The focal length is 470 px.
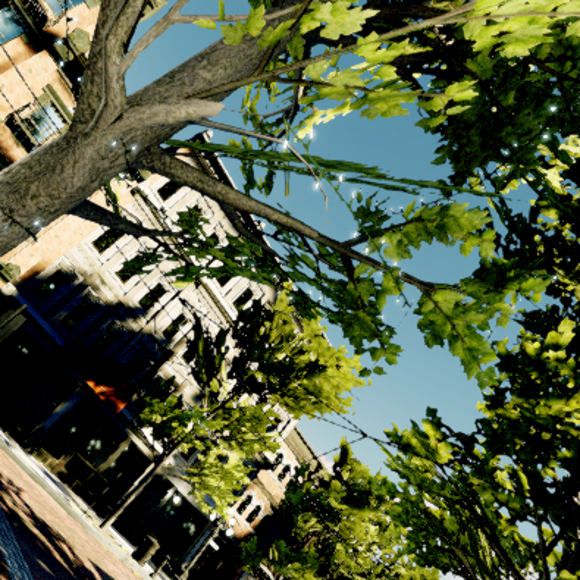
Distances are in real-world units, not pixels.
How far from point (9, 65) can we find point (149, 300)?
10219mm

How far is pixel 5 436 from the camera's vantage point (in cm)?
1537

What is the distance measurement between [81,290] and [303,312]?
16119 mm

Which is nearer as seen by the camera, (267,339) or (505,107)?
(505,107)

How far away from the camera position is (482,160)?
383 cm

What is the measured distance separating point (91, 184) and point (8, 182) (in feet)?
1.23

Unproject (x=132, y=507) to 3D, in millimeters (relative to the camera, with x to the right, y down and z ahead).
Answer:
(-7031, 9646, 20011)

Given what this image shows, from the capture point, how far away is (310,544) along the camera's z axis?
23.2 m

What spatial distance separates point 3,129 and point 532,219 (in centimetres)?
1659

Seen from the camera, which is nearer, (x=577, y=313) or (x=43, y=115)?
(x=577, y=313)

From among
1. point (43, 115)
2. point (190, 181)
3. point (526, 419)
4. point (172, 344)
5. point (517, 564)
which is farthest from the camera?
point (172, 344)

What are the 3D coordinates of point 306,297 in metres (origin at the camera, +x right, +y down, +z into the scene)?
(0.10, 0.06, 3.70)

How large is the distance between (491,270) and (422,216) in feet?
1.76

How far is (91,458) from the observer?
18.9m

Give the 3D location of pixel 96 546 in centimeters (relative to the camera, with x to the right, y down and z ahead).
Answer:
(-569, 750, 1302)

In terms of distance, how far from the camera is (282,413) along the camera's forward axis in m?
25.7

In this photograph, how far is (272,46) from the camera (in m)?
1.42

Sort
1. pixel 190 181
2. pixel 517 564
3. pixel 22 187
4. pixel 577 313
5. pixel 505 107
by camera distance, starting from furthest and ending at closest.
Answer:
1. pixel 577 313
2. pixel 517 564
3. pixel 505 107
4. pixel 190 181
5. pixel 22 187

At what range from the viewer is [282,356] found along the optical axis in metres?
18.1

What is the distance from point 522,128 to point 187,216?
260 centimetres

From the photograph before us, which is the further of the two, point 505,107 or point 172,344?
point 172,344

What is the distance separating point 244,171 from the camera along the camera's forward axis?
618 cm

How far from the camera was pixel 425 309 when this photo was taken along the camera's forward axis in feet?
9.64
